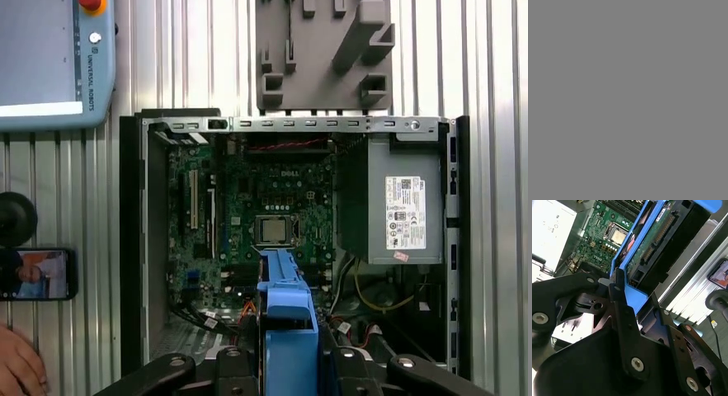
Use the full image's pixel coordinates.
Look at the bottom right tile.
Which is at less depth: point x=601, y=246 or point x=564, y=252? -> Point x=564, y=252.
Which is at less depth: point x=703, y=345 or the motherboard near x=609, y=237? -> Point x=703, y=345.
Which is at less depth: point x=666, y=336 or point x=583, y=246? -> Point x=666, y=336.
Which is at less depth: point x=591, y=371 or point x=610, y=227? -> Point x=591, y=371.
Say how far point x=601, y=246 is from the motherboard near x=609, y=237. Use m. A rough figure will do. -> About 0.03 metres.
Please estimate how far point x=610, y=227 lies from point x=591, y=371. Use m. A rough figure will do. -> About 0.42 metres.
